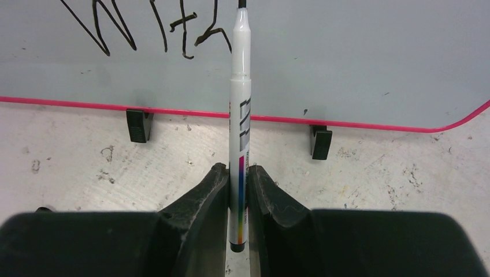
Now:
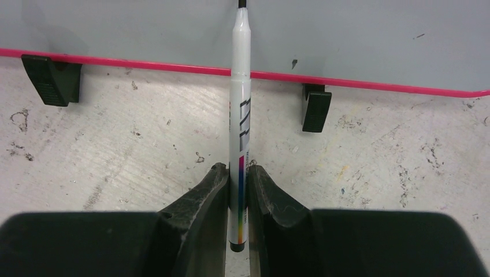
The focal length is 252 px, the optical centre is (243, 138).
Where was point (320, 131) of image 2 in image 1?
[325, 159]
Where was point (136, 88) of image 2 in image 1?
[190, 130]
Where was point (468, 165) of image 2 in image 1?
[442, 184]
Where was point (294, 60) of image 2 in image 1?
[305, 110]
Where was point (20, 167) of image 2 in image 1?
[105, 188]
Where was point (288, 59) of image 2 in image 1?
[300, 108]
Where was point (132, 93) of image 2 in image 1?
[187, 133]
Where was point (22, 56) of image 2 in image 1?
[127, 109]
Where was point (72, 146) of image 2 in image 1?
[143, 172]
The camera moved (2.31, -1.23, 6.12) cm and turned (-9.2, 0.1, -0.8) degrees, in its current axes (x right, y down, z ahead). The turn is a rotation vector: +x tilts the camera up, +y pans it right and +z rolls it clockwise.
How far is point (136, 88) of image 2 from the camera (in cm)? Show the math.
In image 1: (190, 130)
Lens distortion: small
With the camera's turn undone = (190, 130) rotated by (9.2, -0.1, 0.8) degrees = (189, 88)
Shift in x = 189 − 136 = 53 px
Pixels from centre = 189 − 243 = -54 px
Depth = (focal length × move right − pixels from centre × move ahead) / shift = (252 × 2.31 − (-54) × 6.12) / 53 = (582.12 − (-330.48)) / 53 = 912.6 / 53 = 17.2 cm
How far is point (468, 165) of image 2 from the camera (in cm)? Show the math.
In image 1: (442, 184)
Lens distortion: small
With the camera's turn undone = (442, 184) rotated by (9.2, -0.1, 0.8) degrees = (438, 146)
Shift in x = 438 − 468 = -30 px
Pixels from centre = 438 − 243 = 195 px
Depth = (focal length × move right − pixels from centre × move ahead) / shift = (252 × 2.31 − 195 × 6.12) / (-30) = (582.12 − 1193.4) / (-30) = -611.28 / (-30) = 20.4 cm
